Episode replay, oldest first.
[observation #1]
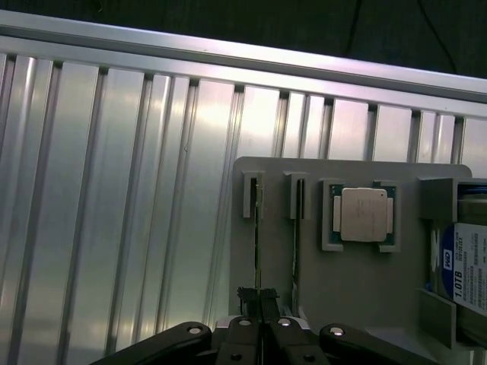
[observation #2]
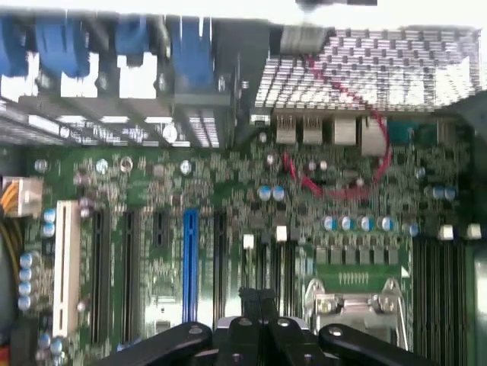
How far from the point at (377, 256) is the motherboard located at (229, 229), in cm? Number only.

10.6

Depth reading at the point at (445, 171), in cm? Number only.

22.0

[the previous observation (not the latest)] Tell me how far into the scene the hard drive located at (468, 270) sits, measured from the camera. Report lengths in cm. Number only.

21.0

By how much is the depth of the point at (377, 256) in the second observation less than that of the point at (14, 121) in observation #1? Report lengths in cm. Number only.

4.5

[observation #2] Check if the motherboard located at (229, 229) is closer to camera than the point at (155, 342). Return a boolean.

False

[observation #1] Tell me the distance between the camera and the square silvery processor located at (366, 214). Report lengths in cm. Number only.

24.1

